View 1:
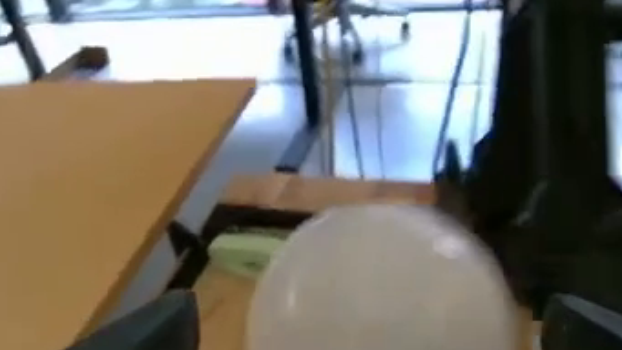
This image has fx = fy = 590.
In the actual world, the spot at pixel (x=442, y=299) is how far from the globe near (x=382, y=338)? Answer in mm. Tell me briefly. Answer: About 16 millimeters, straight-line.
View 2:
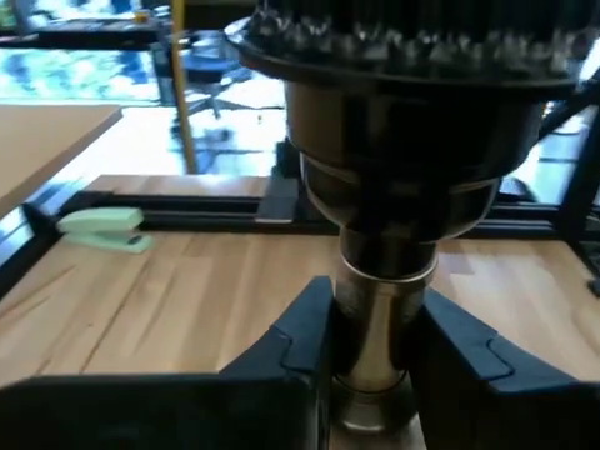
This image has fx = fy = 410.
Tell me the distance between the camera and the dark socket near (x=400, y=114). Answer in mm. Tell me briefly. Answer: Estimated at 58 millimeters.
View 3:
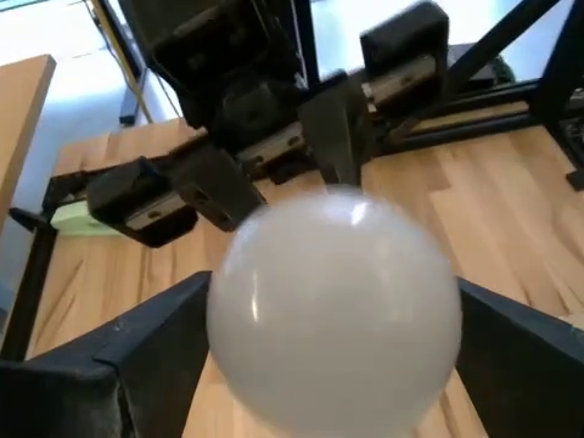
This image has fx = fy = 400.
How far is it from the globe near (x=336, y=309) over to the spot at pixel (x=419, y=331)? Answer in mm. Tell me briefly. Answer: Around 17 millimeters.
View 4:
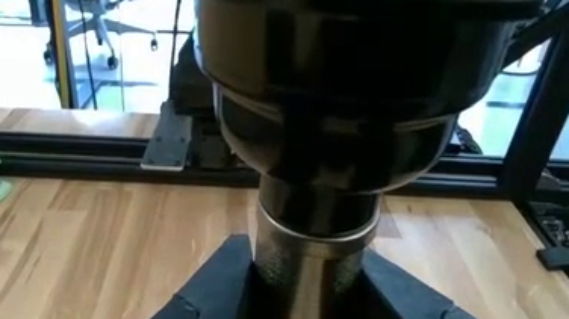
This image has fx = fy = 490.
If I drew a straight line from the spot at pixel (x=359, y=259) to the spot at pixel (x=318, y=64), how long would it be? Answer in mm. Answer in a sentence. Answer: My estimate is 39 millimeters.
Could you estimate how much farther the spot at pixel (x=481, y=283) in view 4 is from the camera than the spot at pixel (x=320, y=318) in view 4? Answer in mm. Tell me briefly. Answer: Roughly 413 millimeters.
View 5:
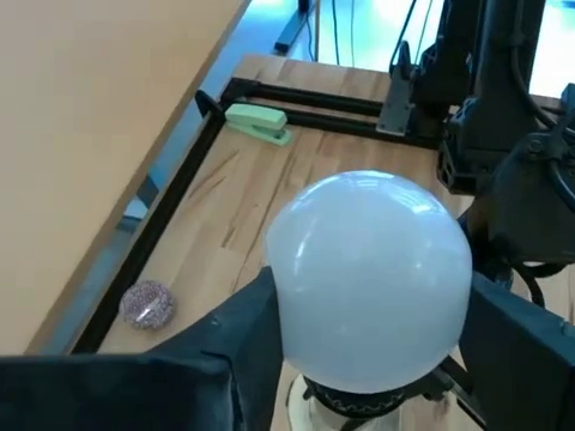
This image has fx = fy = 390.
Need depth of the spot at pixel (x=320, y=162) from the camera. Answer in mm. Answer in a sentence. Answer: It's roughly 697 millimeters from the lens.
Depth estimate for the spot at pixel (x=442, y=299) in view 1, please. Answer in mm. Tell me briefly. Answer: 133 millimeters.
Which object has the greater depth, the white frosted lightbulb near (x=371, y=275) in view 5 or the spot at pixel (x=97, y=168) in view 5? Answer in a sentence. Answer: That would be the spot at pixel (x=97, y=168) in view 5.
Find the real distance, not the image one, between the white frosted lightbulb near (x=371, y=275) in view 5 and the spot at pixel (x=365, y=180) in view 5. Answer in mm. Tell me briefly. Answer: About 26 millimeters apart.
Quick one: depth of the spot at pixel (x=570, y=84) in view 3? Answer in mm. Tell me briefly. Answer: 510 millimeters.
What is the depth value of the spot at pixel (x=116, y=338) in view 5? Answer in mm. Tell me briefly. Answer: 541 millimeters from the camera.
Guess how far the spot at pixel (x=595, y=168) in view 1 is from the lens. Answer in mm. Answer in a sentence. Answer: The depth is 355 millimeters.
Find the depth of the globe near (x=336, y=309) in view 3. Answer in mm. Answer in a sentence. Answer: It's 77 millimeters away.
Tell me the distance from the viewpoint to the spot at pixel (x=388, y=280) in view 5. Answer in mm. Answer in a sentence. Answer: That's 86 millimeters.
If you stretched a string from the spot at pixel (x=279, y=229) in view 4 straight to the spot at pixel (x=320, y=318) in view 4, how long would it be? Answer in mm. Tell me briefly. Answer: Approximately 20 millimeters.
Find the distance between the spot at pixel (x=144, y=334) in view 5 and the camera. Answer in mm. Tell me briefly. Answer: Somewhere near 540 millimeters.
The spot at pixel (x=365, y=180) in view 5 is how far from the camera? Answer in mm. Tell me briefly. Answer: Somewhere near 99 millimeters.
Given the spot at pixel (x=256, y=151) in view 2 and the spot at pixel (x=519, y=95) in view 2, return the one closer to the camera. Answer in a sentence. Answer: The spot at pixel (x=519, y=95) in view 2 is nearer the lens.
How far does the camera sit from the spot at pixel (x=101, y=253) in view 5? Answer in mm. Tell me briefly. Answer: Depth: 566 millimeters.
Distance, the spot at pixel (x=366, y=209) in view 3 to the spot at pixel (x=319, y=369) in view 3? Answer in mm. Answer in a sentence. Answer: My estimate is 35 millimeters.
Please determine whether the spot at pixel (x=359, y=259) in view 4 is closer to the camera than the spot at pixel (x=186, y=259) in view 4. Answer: yes
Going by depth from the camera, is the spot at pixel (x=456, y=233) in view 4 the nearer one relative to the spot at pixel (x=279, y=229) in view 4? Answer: no
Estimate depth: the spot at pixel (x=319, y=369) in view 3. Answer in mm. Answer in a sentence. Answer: I'd say 78 millimeters.
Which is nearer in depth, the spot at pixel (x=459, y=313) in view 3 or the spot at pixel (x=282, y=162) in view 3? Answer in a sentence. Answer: Pretty sure it's the spot at pixel (x=459, y=313) in view 3.
